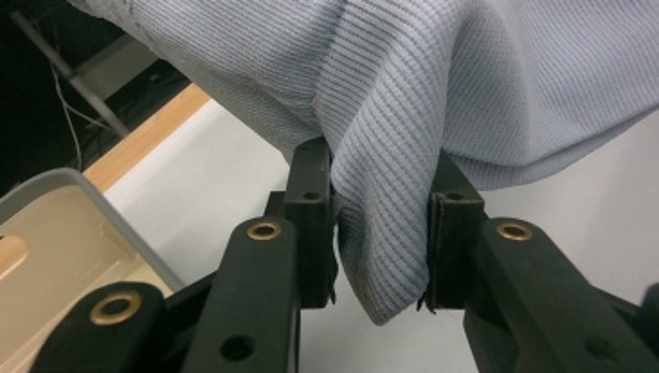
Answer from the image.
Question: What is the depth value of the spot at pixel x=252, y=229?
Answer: 7.7 centimeters.

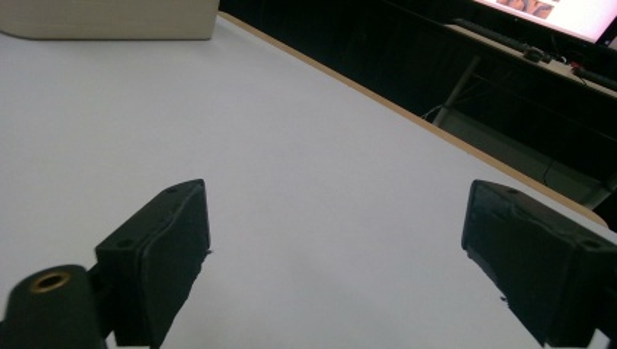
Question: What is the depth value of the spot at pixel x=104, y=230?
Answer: 17.0 centimeters.

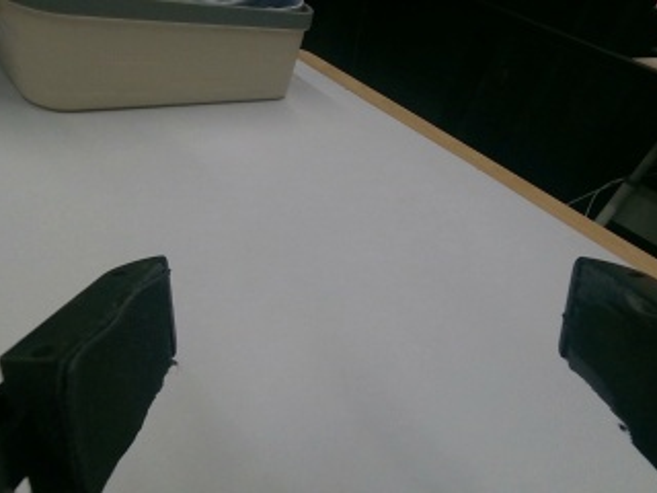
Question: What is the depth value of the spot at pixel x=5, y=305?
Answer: 19.9 centimeters.

